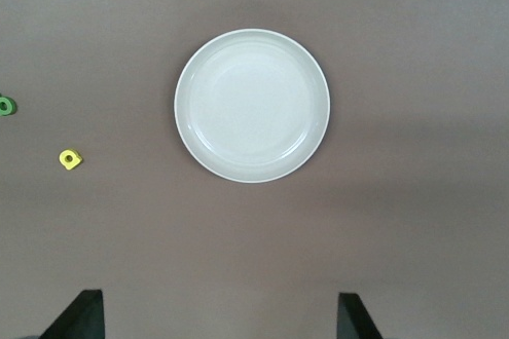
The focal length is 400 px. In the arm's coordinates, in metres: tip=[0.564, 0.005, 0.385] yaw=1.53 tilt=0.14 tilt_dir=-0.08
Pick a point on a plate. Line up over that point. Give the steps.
Plate: pixel (251, 96)
Where the gripper would land: (240, 127)
Error right in the picture ~ 0.014 m
Error up in the picture ~ 0.043 m
Picture right, in the arm's axes = (cos(yaw), sin(yaw)) = (cos(1.53), sin(1.53)) = (0.041, 0.999)
Picture up, in the arm's axes = (-sin(yaw), cos(yaw)) = (-0.999, 0.041)
Move = error right * picture right + error up * picture up = 0.014 * (0.041, 0.999) + 0.043 * (-0.999, 0.041) = (-0.042, 0.016) m
New position = tip + move = (0.564, 0.005) + (-0.042, 0.016) = (0.522, 0.021) m
Length of the move = sqrt((-0.042)**2 + 0.016**2) = 0.045 m
Lined up before the move (within 0.02 m)? 0.045 >= 0.02, so no
